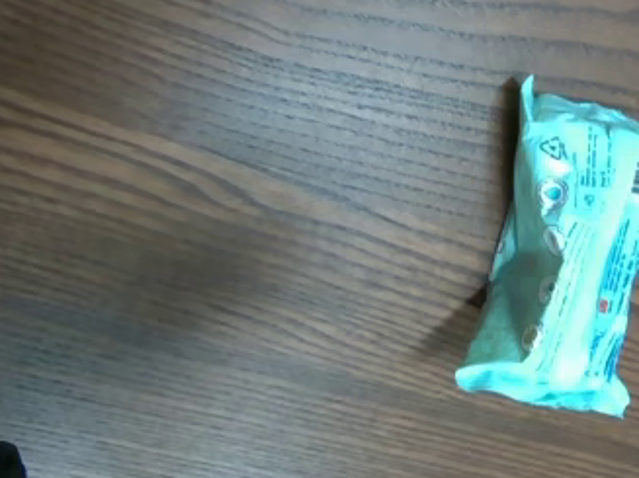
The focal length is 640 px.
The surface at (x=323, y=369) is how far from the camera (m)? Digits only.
0.263
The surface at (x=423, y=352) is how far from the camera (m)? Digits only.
0.270
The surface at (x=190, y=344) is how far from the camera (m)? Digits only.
0.250
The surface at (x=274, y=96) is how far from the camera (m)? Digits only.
0.238
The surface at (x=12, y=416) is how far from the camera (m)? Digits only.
0.243
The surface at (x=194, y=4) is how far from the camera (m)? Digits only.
0.227
